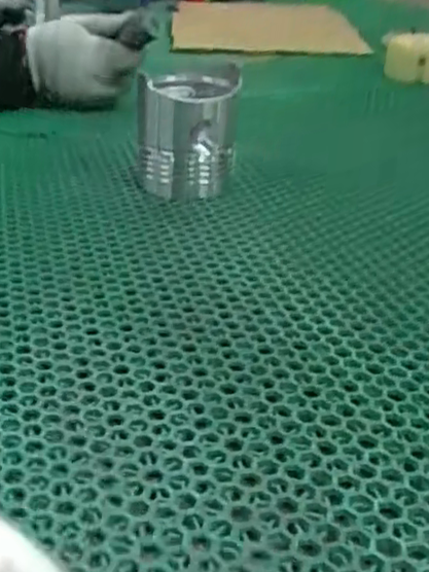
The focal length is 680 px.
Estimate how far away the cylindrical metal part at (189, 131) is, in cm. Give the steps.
Edges: (191, 70), (191, 200)
Physical span ≈ 11.5 cm
Span in pixels = 200 - 70 = 130 px
Depth = focal length × physical span / span in pixels = 680 × 11.5 / 130 = 60.2 cm
